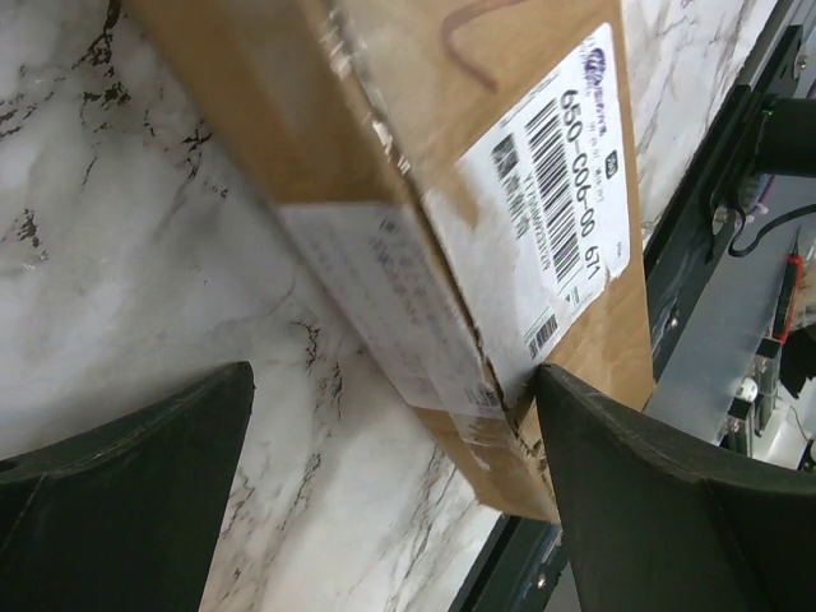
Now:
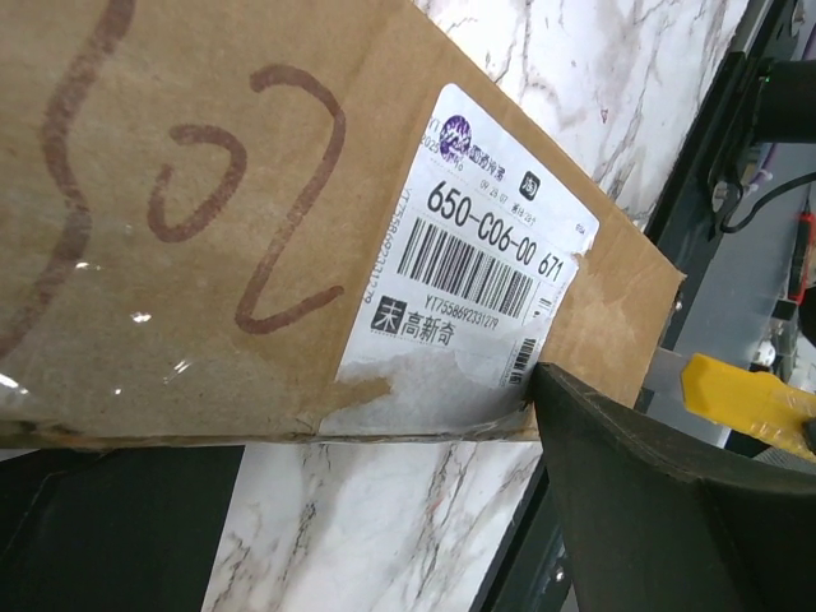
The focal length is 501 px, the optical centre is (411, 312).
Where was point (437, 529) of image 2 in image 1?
[432, 508]
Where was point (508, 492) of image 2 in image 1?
hidden
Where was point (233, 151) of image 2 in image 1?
out of view
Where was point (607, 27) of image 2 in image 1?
[633, 33]
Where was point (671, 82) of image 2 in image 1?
[684, 99]
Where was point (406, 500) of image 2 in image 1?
[406, 470]
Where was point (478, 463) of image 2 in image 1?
hidden
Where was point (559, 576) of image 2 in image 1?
[540, 583]
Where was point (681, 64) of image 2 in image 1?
[695, 84]
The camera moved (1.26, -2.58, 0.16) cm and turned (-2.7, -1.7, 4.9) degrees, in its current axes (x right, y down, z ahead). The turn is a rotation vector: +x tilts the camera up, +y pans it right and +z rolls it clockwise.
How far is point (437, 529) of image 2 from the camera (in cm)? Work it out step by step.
In image 1: (432, 508)
Lens distortion: small
Without the rotation = (432, 508) rotated by (2.7, 1.7, -4.9) degrees = (462, 479)
Disparity in y = 479 - 529 = -50 px
Pixels from centre = 479 - 312 = 167 px
Depth = (focal length * move down - pixels from centre * move ahead) / disparity = (501 * (-2.58) - 167 * 0.16) / (-50) = (-1292.58 - 26.72) / (-50) = -1319.3 / (-50) = 26.4 cm
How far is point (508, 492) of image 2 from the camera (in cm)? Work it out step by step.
In image 1: hidden, so can't triangulate
Depth by eye: about 30.2 cm
